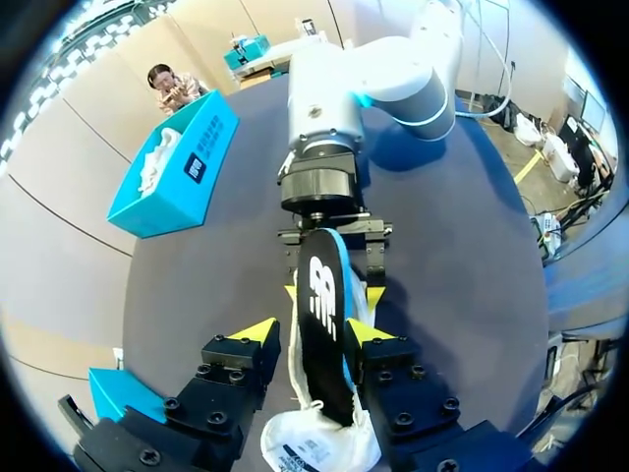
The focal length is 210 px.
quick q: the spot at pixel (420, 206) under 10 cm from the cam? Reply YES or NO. NO
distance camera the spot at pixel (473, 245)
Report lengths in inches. 9.4 in
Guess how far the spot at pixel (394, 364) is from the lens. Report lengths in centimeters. 7.0 cm
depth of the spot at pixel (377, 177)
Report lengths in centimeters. 32.5 cm
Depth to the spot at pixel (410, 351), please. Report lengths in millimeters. 71 mm
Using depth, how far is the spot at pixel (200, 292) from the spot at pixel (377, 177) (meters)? 0.377 m
